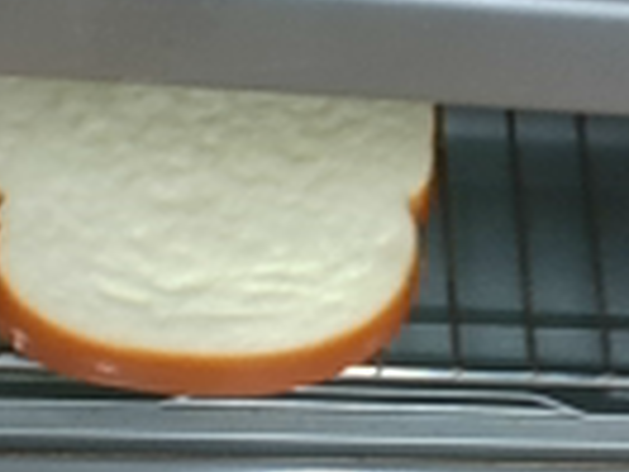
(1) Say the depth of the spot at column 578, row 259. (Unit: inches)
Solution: 16.6 in
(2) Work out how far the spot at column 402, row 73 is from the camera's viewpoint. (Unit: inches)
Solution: 9.6 in
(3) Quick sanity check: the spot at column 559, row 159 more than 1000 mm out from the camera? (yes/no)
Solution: no
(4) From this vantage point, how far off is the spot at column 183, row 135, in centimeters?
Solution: 31.3 cm
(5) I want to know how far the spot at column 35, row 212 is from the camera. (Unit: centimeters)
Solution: 30.0 cm
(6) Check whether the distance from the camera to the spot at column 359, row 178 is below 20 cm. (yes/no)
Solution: no
